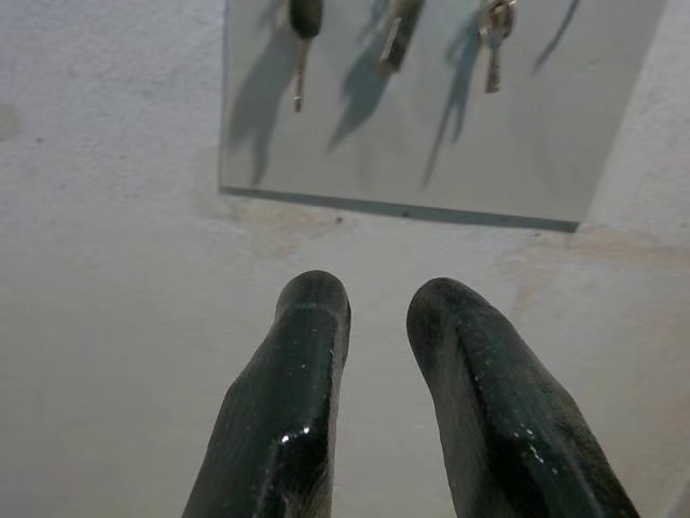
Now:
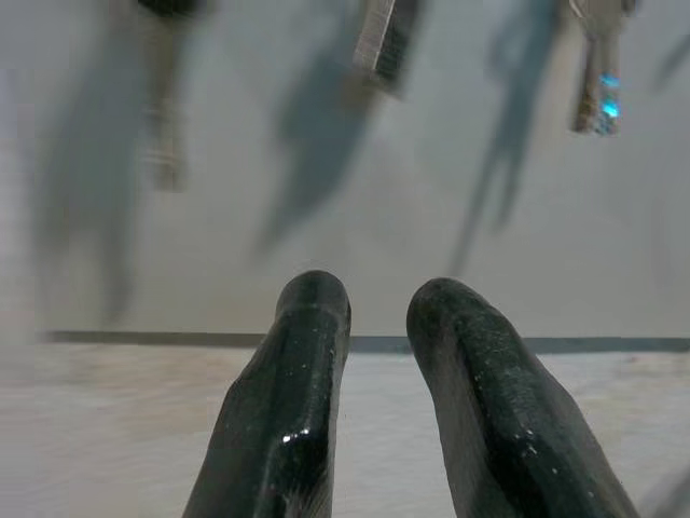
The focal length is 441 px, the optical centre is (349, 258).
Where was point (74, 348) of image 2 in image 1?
[234, 197]
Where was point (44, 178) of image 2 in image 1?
[237, 106]
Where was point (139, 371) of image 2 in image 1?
[263, 214]
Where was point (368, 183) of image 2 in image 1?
[386, 116]
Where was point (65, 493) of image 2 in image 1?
[214, 288]
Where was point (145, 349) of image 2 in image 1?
[268, 201]
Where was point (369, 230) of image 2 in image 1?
[386, 141]
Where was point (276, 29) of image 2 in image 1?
[348, 41]
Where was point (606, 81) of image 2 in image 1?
[497, 68]
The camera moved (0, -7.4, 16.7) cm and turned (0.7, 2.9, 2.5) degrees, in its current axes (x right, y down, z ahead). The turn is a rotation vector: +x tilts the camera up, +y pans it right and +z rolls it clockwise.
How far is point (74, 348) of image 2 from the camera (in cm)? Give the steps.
Same point in image 1: (234, 197)
Lens distortion: small
Without the rotation = (234, 197) rotated by (-0.7, -2.9, -2.5) degrees = (208, 207)
Disparity in y = 207 - 348 = -141 px
Pixels from centre = 207 - 258 = -51 px
Depth = (focal length × move down - pixels from centre × move ahead) / disparity = (441 × (-7.4) - (-51) × 16.7) / (-141) = (-3263.4 - (-851.7)) / (-141) = -2411.7 / (-141) = 17.1 cm
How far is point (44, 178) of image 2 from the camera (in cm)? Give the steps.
Same point in image 1: (237, 106)
Lens distortion: small
Without the rotation = (237, 106) rotated by (-0.7, -2.9, -2.5) degrees = (207, 115)
Disparity in x = 207 - 44 = 163 px
Pixels from centre = 207 - 349 = -142 px
Depth = (focal length × move right - pixels from centre × move ahead) / disparity = (441 × 0 - (-142) × 16.7) / 163 = (0 - (-2371.4)) / 163 = 2371.4 / 163 = 14.5 cm
